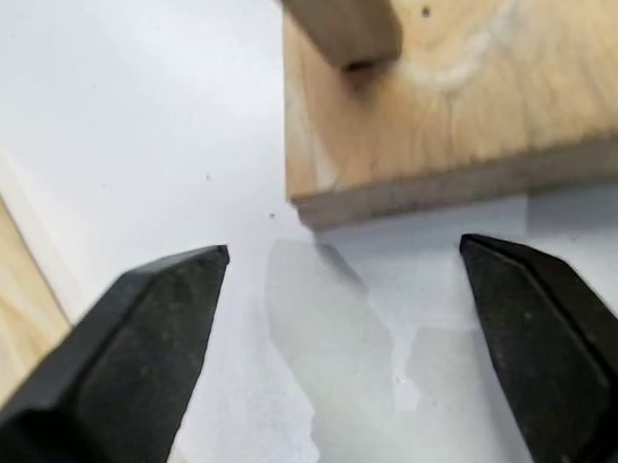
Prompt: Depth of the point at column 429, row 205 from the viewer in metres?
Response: 0.101 meters.

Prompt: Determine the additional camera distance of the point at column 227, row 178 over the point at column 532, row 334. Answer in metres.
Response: 0.070 meters.

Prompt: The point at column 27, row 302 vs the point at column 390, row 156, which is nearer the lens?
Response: The point at column 390, row 156.

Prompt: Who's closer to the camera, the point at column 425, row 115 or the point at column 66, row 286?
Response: The point at column 425, row 115.

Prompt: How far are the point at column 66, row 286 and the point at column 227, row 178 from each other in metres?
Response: 0.081 meters.

